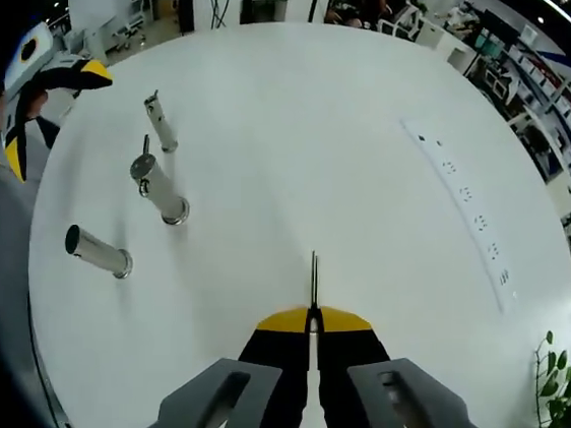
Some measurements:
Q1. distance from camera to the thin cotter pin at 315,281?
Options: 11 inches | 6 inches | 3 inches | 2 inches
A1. 6 inches

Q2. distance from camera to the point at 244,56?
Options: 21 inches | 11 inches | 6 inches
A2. 11 inches

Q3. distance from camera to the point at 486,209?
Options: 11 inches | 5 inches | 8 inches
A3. 8 inches

